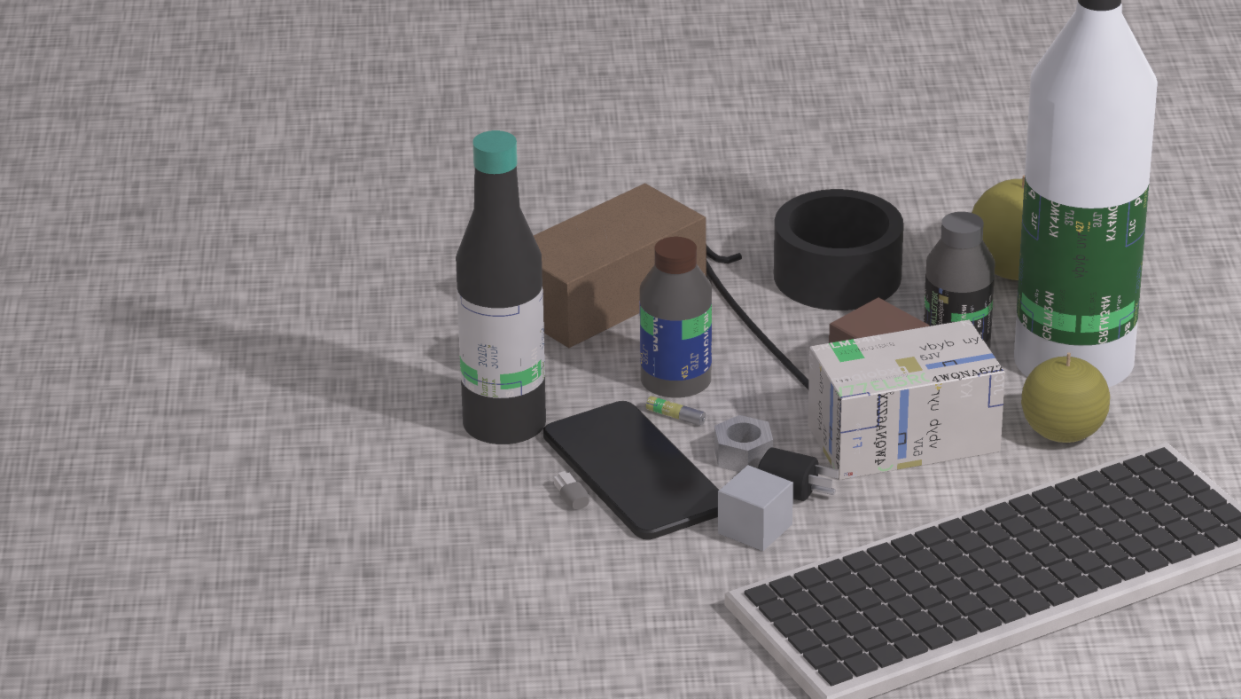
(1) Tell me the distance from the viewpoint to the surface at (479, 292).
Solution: 2.46 meters
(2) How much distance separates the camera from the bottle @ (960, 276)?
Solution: 2.56 meters
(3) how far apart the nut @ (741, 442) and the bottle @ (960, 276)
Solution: 0.20 meters
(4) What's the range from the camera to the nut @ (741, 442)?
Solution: 2.52 meters
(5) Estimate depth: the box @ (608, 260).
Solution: 2.62 meters
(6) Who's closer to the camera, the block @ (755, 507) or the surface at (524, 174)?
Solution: the block @ (755, 507)
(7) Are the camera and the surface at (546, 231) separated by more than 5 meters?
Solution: no
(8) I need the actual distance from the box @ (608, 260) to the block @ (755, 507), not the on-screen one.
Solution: 0.30 meters
